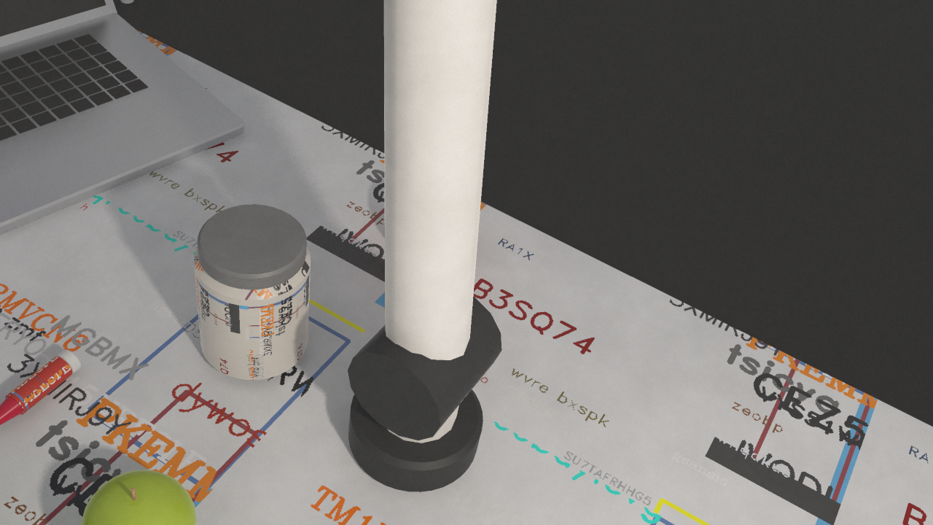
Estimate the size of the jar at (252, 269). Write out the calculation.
Physical span ≈ 13.1 cm
Endpoints: (252, 204), (252, 379)
Span in pixels = 379 - 204 = 175 px
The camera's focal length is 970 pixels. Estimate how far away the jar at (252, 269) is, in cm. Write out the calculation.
Depth = focal length * physical span / span in pixels = 970 * 13.1 / 175 = 72.6 cm
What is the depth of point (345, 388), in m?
0.740
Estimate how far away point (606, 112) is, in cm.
211.9
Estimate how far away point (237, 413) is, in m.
0.711
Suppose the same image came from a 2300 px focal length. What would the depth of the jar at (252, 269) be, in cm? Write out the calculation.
Depth = focal length * physical span / span in pixels = 2300 * 13.1 / 175 = 172.2 cm
